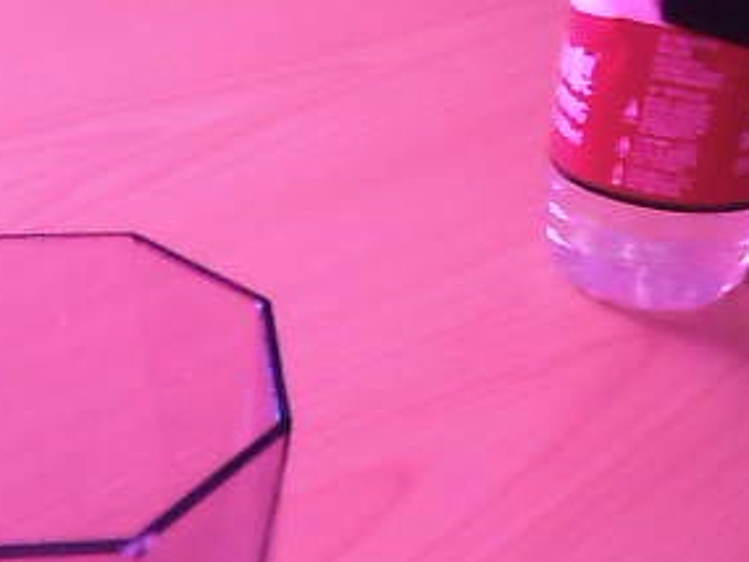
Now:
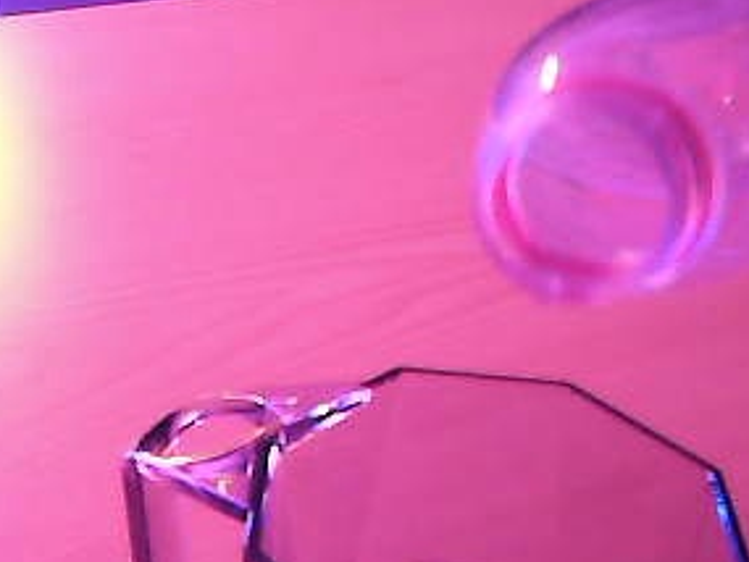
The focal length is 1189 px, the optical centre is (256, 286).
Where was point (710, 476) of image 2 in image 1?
[260, 306]
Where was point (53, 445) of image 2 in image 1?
out of view
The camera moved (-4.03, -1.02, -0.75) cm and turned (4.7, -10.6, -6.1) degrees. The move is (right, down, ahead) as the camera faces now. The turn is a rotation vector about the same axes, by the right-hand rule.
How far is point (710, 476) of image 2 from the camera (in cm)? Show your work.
Match in image 1: (260, 306)
Lens distortion: small
Without the rotation = (260, 306) rotated by (-4.7, 10.6, 6.1) degrees = (475, 417)
Disparity in x = 475 − 710 = -235 px
Pixels from centre = 475 − 256 = 219 px
Depth = (focal length × move right − pixels from centre × move ahead) / disparity = (1189 × (-4.03) − 219 × (-0.75)) / (-235) = (-4791.67 − (-164.25)) / (-235) = -4627.42 / (-235) = 19.7 cm
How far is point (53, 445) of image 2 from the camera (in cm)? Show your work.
Match in image 1: out of view, so can't triangulate
Estimated depth ≈ 36.9 cm
